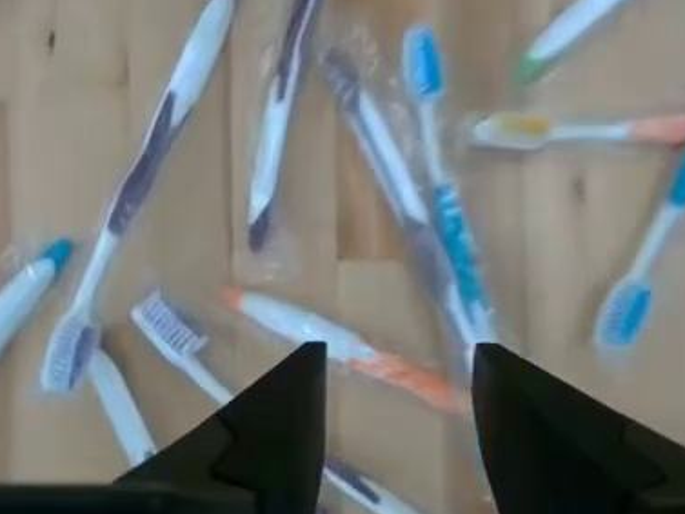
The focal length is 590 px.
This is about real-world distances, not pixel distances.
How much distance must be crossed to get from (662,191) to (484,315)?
90 millimetres

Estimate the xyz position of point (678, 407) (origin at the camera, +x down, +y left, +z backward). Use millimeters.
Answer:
(62, -139, -241)

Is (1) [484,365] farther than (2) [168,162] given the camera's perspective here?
No

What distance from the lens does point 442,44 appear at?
249 mm

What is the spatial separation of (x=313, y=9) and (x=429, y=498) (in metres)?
0.210

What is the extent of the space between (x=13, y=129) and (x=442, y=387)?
8.29 inches

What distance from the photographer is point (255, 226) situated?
0.797 ft

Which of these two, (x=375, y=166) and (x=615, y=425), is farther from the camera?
(x=375, y=166)

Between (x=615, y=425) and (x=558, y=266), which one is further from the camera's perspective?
(x=558, y=266)

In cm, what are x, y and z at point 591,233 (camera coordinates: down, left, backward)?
(-1.0, -10.3, -24.4)

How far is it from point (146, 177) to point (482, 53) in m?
0.150

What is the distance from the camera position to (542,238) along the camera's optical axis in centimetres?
24.4

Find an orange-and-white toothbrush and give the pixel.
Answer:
(349, 358)

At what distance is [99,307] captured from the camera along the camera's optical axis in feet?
0.807

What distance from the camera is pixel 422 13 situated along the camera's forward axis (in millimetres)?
249

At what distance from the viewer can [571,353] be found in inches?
9.56

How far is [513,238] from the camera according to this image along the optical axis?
245mm

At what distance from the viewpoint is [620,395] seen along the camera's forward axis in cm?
24.2
